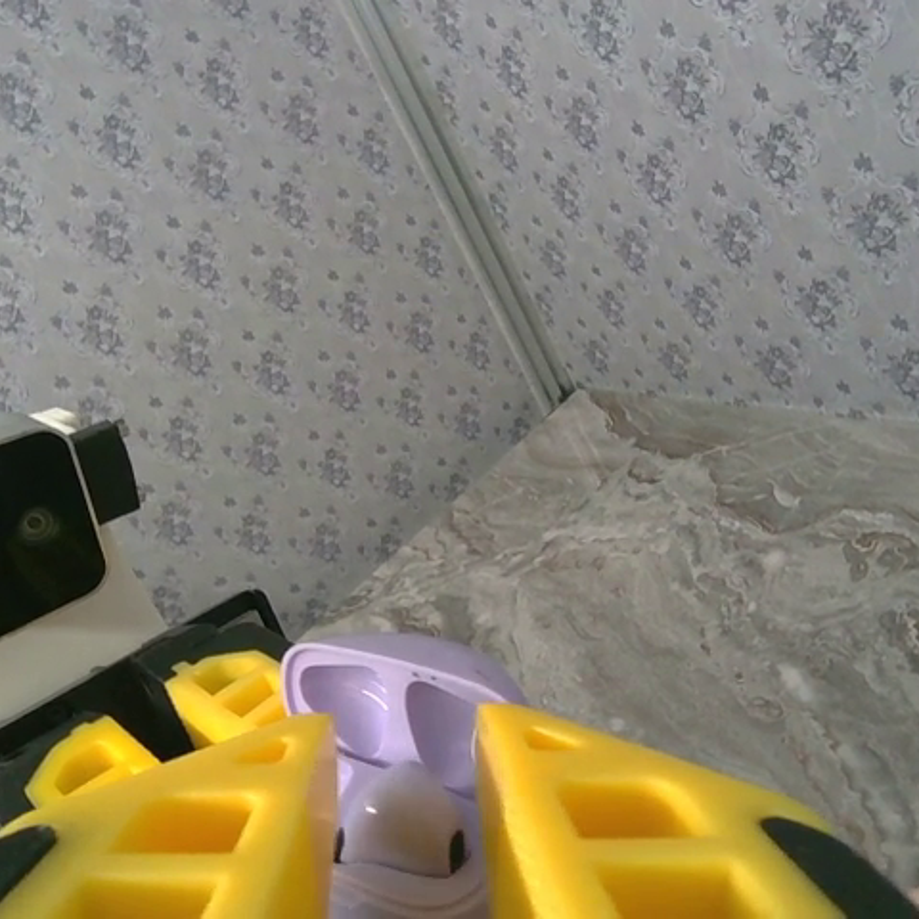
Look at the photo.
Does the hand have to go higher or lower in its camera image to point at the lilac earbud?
down
